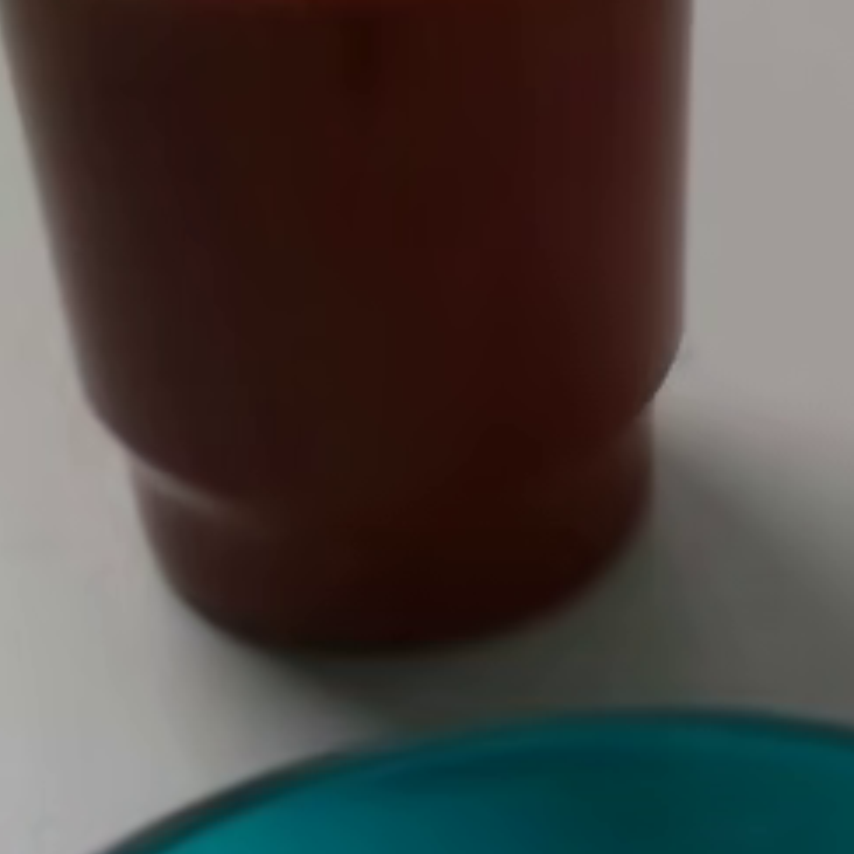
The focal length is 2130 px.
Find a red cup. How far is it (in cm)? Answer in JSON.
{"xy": [351, 54], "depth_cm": 20.4}
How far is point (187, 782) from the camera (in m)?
0.250
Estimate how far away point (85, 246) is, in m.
0.231
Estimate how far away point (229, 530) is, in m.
0.253
